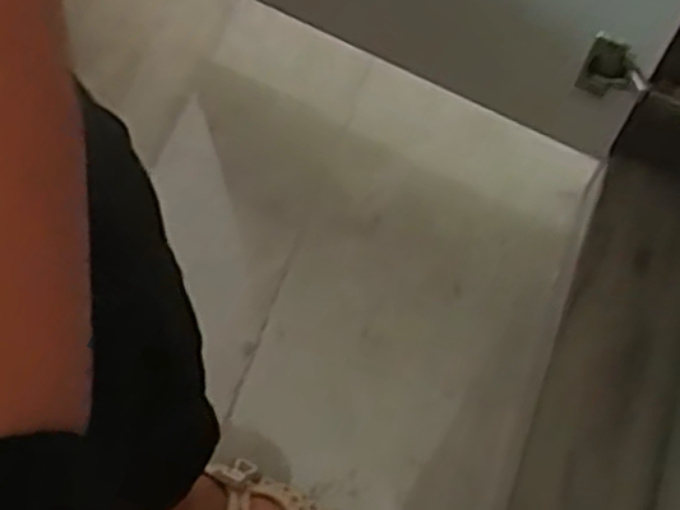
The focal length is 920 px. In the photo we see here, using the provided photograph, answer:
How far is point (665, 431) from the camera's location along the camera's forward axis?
583 millimetres

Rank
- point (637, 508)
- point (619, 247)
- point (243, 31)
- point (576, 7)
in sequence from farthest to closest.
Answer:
point (243, 31) → point (619, 247) → point (637, 508) → point (576, 7)

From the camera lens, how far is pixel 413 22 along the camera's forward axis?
637 millimetres

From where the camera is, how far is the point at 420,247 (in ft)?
2.459

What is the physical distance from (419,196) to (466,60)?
16.4 cm

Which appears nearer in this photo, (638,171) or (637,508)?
(637,508)

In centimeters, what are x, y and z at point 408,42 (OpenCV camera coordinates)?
(5.0, -15.4, 66.3)

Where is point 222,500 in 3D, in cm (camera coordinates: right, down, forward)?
(-8.1, 16.9, 63.2)

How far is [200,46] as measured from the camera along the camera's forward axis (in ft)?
2.822

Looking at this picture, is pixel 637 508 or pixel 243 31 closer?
pixel 637 508

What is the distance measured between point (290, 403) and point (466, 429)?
0.471ft

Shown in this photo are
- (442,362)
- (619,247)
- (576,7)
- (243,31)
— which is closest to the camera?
(576,7)

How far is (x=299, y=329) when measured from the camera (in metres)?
0.743

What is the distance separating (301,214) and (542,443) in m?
0.316

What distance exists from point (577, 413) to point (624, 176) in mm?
184

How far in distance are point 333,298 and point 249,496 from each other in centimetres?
17.9

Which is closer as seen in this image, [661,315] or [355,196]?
[661,315]

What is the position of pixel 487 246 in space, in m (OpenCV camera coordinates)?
(0.121, -0.007, 0.749)

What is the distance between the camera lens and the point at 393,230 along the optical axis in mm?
774

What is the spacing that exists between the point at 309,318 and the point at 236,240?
175mm

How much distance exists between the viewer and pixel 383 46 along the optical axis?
68.8 centimetres

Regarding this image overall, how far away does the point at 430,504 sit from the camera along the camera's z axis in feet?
2.389

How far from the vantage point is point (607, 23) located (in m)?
0.543
